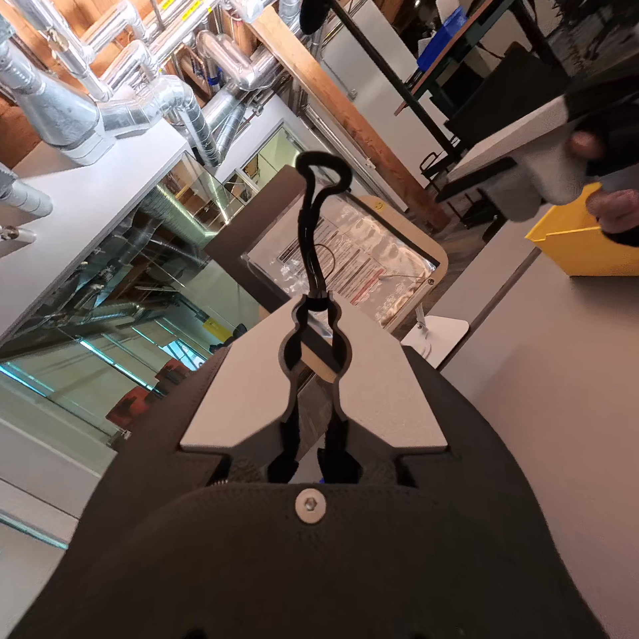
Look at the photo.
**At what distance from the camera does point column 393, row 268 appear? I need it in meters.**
It's 0.512 m away.

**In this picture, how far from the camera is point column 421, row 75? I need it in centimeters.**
It's 202.4 cm away.

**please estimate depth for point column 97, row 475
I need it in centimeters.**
Roughly 244.9 cm.

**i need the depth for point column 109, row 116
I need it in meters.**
That's 2.085 m.

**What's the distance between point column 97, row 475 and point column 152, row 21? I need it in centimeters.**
385.7 cm or so.

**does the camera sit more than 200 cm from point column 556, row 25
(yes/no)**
yes

